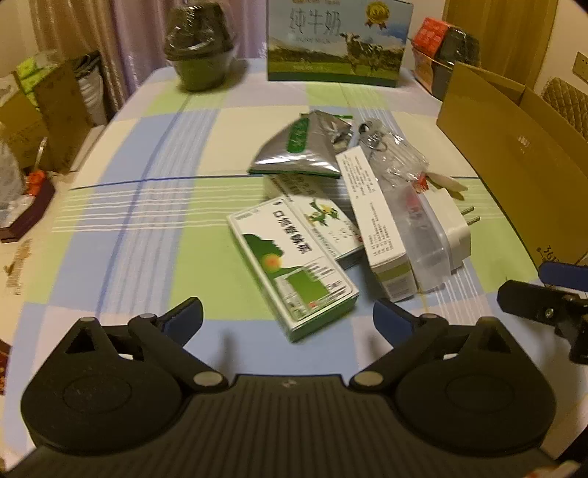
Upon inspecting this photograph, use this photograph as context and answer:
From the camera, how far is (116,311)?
0.197 m

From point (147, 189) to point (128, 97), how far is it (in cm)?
139.4

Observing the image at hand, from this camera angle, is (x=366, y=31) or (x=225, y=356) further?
(x=366, y=31)

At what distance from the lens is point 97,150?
13.36 inches

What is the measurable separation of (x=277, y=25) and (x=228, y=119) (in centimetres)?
20.6

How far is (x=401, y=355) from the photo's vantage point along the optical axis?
0.226ft

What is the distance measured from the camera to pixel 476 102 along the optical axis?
11.53 inches

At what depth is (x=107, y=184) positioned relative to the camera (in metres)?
0.294

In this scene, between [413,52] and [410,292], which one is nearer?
[410,292]

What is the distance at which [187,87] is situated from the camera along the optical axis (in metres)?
0.440

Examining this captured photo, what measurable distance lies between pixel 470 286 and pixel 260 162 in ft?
0.767

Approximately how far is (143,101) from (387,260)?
0.513 meters

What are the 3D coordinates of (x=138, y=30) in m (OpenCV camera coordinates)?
(-0.767, -1.037, 0.941)

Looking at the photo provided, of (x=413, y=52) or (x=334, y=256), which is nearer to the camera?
(x=334, y=256)

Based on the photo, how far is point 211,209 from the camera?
272 millimetres

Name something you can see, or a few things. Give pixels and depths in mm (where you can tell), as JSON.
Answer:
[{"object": "long white box", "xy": [370, 216], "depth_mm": 183}, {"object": "foil pouch", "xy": [301, 147], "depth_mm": 251}, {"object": "green box", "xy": [294, 268], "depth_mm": 197}, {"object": "checked worktop", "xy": [147, 206], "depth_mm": 273}, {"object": "clear plastic case", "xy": [418, 235]}]

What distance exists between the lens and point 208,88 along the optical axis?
17.58 inches

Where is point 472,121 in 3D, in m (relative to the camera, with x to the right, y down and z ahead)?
(0.270, -0.166, 0.313)
